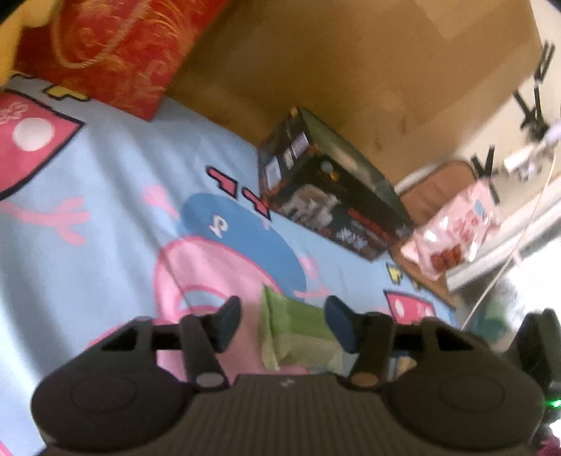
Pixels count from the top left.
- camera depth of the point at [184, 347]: 7 cm
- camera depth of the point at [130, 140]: 18 cm
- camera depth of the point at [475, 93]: 28 cm
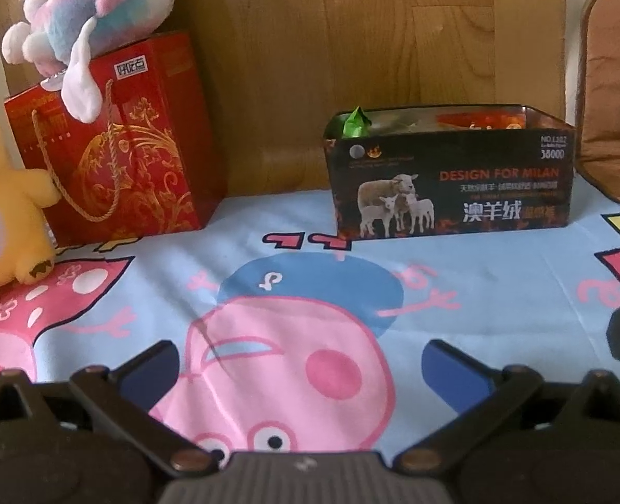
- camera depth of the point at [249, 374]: 20 cm
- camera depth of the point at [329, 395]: 18 cm
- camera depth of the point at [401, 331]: 21 cm
